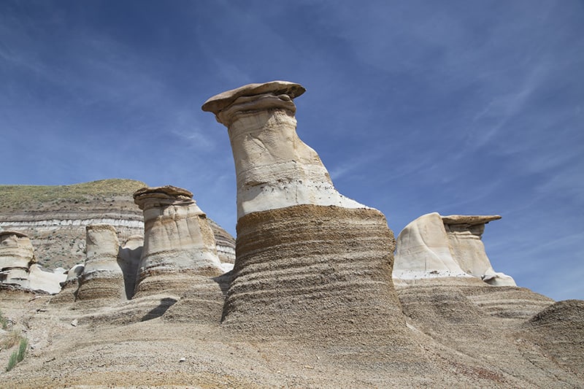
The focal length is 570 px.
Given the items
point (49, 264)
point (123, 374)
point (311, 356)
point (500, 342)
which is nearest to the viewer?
point (123, 374)

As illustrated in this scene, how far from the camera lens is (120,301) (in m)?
26.3

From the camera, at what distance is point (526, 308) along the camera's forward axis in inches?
920

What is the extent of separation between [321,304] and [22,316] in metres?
17.3

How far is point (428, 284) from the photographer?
930 inches

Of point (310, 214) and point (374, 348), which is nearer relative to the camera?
point (374, 348)

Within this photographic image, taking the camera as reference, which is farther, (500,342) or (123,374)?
(500,342)

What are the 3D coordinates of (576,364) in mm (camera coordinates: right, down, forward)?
(8646, 5172, 17312)

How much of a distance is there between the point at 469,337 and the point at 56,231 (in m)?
54.0

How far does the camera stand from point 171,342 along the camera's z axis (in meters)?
12.4

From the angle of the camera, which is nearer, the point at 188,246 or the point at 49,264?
the point at 188,246

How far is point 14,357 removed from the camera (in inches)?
551

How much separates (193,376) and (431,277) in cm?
1720

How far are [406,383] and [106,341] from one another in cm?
706

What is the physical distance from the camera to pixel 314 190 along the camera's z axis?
632 inches

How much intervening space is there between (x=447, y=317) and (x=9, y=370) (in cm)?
1281

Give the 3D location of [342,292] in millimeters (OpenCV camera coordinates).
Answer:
(1219, 2350, 13680)

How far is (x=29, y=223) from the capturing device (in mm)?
63062

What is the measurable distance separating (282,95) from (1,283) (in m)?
21.5

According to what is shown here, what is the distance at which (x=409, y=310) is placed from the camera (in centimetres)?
1875

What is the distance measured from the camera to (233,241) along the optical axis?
65500 millimetres

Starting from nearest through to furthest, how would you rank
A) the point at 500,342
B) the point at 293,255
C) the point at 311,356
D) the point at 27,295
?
the point at 311,356 < the point at 293,255 < the point at 500,342 < the point at 27,295

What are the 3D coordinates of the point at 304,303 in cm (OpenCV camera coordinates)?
(31, 263, 1370)
